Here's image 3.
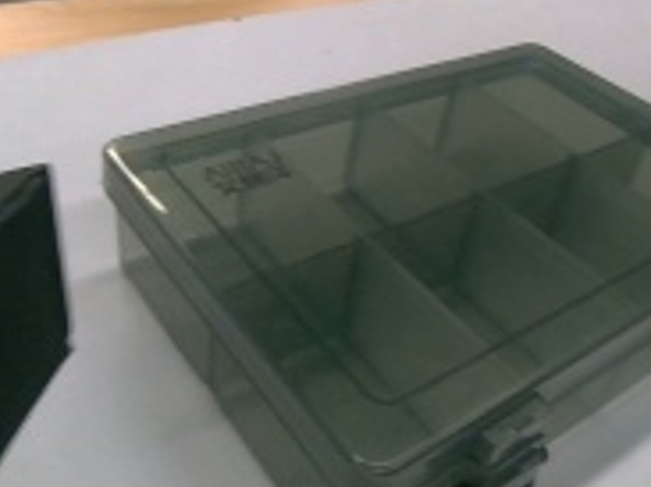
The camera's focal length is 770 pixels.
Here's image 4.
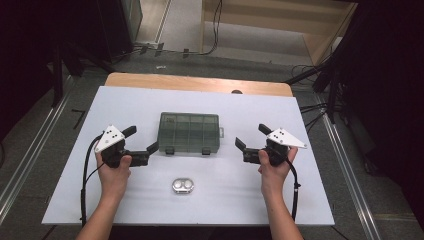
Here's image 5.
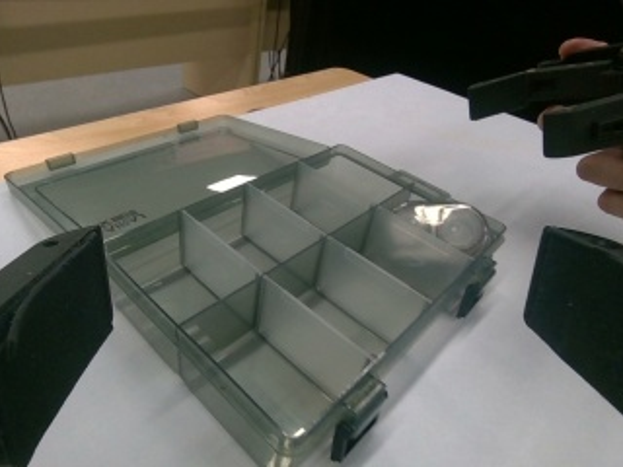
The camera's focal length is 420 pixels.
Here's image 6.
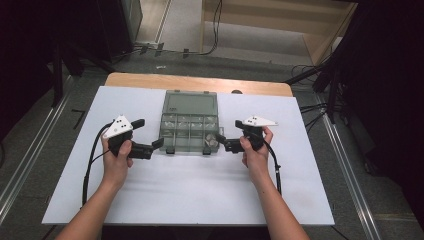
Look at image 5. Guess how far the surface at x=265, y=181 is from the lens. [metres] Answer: 0.272 metres or so.
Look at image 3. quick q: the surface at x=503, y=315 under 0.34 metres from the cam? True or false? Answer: true
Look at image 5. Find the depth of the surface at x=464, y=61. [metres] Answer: I'd say 1.101 metres.
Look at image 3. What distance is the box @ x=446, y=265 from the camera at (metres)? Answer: I'd estimate 0.217 metres.
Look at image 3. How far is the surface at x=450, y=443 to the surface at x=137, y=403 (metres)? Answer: It comes to 0.093 metres.
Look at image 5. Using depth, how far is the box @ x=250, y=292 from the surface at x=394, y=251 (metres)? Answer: About 0.106 metres, straight-line.
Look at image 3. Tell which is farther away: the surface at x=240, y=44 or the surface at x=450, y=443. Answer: The surface at x=240, y=44 is deeper.
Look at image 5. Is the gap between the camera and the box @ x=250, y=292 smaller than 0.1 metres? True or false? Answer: false
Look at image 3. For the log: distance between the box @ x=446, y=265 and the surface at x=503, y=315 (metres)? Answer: Roughly 0.024 metres.
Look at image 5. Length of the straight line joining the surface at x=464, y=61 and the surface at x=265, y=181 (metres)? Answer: That's roughly 1.009 metres.
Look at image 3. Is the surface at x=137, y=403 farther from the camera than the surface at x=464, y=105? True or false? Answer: false
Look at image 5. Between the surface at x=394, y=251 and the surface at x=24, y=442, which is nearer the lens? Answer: The surface at x=24, y=442, I think.
